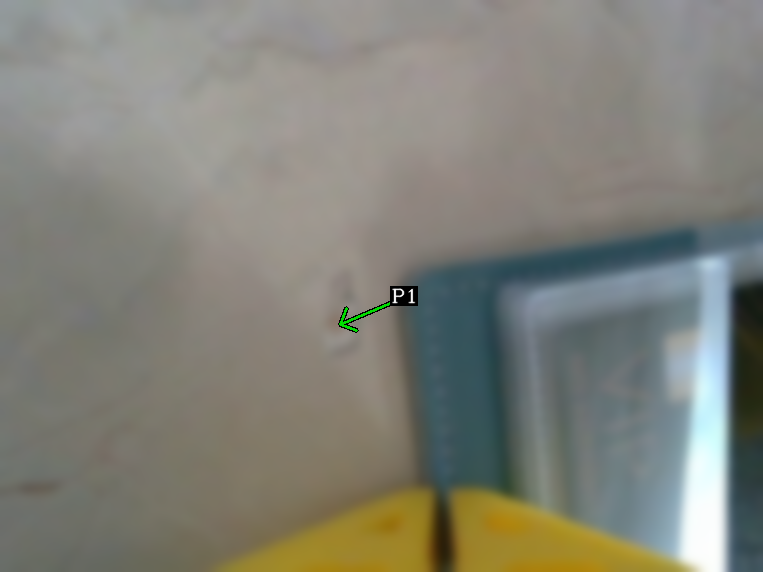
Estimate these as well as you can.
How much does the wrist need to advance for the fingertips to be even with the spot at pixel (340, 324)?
Ignoring sideways offset, the spot at pixel (340, 324) is ahead of the fingertips along the approach axis by 0.3 inches.
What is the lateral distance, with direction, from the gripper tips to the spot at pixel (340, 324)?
Seen from the wrist camera, the spot at pixel (340, 324) is offset from the fingertips by 0.5 inches left.
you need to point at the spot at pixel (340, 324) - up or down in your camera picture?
In the camera picture, the vertical way to aim at the spot at pixel (340, 324) is up.
